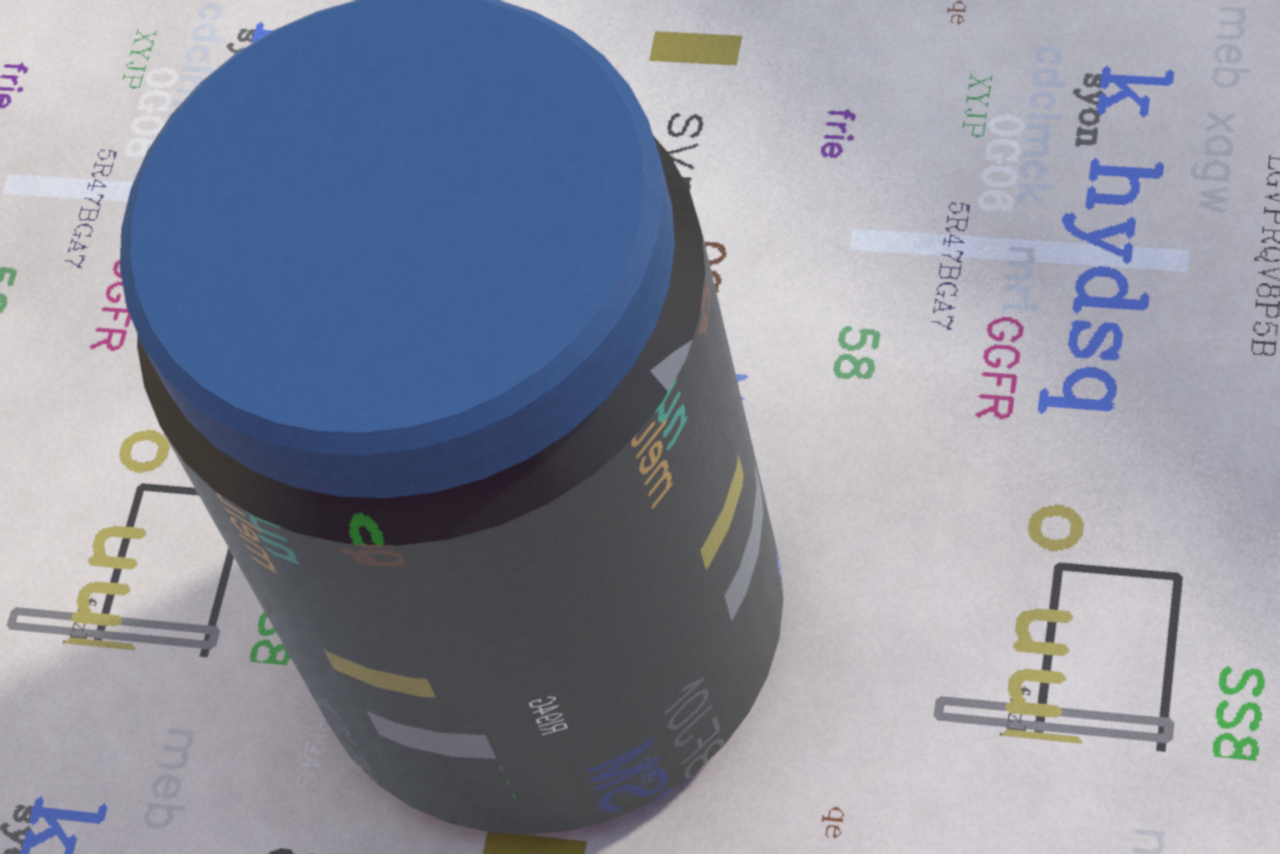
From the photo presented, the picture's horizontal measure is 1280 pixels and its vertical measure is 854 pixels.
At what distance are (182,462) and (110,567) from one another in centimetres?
11.2

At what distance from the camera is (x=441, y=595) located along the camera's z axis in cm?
40.1

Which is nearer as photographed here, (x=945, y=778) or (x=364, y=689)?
(x=364, y=689)

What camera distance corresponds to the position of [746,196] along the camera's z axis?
0.530 meters

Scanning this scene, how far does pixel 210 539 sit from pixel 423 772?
0.075 meters

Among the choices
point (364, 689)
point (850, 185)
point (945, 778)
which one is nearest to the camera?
point (364, 689)

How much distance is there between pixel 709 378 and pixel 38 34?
21.2cm

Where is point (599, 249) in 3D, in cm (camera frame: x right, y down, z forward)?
(-0.5, -2.2, 38.2)

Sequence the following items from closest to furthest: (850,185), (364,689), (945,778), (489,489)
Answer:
(489,489) → (364,689) → (945,778) → (850,185)

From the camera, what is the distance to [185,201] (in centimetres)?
39.5

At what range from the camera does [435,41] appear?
1.320ft

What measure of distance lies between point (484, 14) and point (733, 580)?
0.305 feet

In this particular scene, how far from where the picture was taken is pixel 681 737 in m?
0.459

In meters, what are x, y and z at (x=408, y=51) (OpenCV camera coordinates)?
(-0.030, -0.049, 0.402)

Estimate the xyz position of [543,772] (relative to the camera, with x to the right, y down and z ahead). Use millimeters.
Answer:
(-14, 50, 451)

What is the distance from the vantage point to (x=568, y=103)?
0.394 meters

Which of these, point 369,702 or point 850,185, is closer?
point 369,702

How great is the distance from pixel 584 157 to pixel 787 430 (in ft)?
0.410

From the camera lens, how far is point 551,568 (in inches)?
15.82

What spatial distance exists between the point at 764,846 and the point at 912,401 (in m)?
0.080

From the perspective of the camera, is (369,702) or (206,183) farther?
(369,702)

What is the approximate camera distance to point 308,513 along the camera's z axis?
39.1 cm

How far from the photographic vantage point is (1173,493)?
490mm
